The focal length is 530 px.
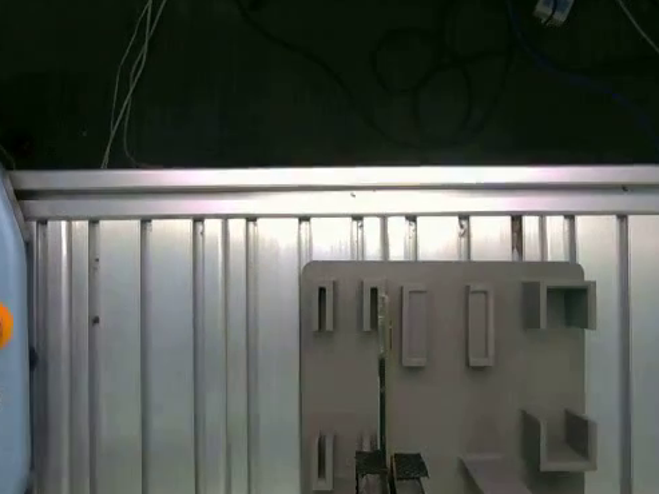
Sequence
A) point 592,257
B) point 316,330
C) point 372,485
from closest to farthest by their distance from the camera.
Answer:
point 372,485, point 316,330, point 592,257

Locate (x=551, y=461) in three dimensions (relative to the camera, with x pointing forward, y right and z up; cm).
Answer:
(33.9, 14.8, -14.3)

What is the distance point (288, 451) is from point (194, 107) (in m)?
1.049

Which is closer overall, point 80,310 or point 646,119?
point 80,310

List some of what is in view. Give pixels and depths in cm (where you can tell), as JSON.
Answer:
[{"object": "grey fixture plate", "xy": [443, 399], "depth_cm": 37.9}, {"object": "ram", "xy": [382, 359]}]

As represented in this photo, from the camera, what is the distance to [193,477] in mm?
391

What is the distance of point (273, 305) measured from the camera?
0.397m

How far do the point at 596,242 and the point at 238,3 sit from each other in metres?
1.146

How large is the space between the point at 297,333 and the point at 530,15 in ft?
3.800

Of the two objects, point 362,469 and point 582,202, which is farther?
point 582,202

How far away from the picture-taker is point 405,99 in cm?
124.8

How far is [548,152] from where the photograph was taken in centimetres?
122.1

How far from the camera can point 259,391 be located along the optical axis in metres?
0.393

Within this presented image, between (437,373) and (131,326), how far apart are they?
9.08 inches

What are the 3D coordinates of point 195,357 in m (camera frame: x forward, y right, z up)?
(0.399, -0.100, -0.083)

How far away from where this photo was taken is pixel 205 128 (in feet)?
4.162

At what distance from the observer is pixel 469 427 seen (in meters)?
0.376

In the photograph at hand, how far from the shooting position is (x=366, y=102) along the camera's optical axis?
1252 millimetres
